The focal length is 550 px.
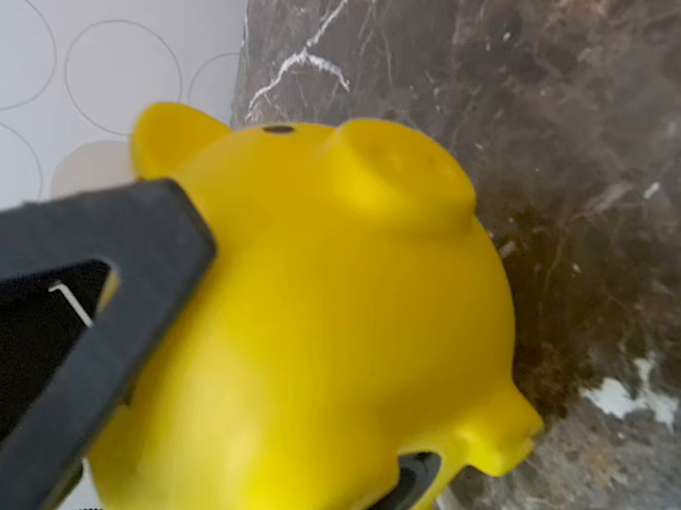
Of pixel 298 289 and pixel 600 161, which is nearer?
pixel 298 289

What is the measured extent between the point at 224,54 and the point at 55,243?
55.7cm

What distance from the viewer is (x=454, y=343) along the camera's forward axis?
0.108m

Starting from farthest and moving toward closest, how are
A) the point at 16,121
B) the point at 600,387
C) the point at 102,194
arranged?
the point at 16,121 > the point at 600,387 > the point at 102,194

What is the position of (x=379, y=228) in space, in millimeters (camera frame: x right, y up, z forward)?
(8, 5, 107)

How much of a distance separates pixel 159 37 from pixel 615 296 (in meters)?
0.566

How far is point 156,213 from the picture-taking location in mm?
95

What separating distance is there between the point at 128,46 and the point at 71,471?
557 millimetres

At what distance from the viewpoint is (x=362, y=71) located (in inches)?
10.60

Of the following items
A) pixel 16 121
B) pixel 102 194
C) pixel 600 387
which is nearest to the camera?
pixel 102 194

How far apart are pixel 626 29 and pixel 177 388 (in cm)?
12.2

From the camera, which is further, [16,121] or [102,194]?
[16,121]

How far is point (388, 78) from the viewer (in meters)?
0.240

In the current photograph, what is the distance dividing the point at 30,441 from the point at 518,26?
15.3 cm

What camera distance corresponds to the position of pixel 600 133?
0.128 metres

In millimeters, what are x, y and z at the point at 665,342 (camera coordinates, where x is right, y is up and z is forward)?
(68, -17, 108)

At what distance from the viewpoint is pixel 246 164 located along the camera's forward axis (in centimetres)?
11.4

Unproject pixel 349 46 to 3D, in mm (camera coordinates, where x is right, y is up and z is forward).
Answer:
(7, 102, 287)

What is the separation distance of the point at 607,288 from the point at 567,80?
0.054 meters

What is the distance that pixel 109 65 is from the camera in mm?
574

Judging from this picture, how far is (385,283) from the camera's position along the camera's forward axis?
0.103 metres

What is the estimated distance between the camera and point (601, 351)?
0.122 m

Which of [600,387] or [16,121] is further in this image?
[16,121]
